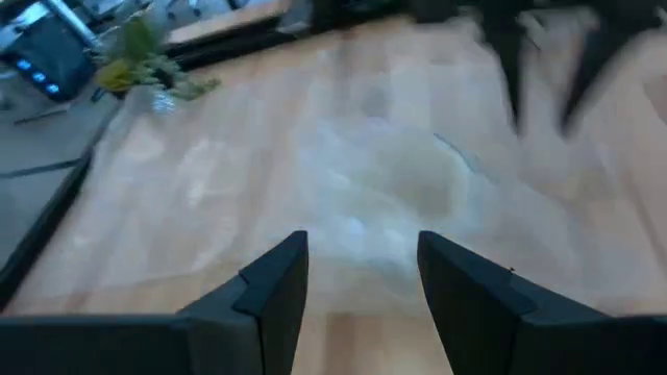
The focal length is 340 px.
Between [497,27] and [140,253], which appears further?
[140,253]

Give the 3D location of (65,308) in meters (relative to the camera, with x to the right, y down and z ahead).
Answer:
(-0.291, 0.127, 0.359)

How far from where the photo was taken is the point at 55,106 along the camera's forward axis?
261.2cm

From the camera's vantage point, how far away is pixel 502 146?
308mm

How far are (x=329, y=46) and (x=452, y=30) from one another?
0.574 feet

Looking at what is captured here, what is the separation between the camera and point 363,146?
0.362 metres

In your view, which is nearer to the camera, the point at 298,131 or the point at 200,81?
the point at 298,131

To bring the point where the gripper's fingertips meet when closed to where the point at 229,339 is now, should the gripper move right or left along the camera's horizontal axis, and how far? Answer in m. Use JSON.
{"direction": "left", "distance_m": 0.025}

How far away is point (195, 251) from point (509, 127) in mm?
335

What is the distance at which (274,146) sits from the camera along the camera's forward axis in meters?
0.408

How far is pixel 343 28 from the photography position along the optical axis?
0.521 metres

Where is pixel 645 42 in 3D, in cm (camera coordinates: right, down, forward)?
(30.2, -14.5, 32.7)

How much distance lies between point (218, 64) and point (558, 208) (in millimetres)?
550

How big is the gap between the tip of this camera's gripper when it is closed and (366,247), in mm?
186

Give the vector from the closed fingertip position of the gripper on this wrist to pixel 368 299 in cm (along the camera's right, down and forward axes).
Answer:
(1.5, 6.7, 15.6)

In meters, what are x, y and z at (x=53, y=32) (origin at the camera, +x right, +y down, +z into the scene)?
(-2.069, -1.157, 2.446)

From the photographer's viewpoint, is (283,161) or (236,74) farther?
(236,74)

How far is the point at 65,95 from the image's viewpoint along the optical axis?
2566mm

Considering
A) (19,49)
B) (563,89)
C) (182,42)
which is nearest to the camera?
(563,89)

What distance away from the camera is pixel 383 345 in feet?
0.795

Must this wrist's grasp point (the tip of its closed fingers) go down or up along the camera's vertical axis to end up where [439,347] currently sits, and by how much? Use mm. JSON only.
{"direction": "down", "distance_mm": 89}

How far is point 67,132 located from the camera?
2293 mm

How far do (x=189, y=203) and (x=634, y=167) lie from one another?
42.9 centimetres

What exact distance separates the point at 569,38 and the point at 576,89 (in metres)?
0.186

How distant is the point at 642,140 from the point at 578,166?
0.175 ft

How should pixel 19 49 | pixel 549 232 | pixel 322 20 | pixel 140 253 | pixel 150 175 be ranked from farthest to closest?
1. pixel 19 49
2. pixel 322 20
3. pixel 150 175
4. pixel 140 253
5. pixel 549 232

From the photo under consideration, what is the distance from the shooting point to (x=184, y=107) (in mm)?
530
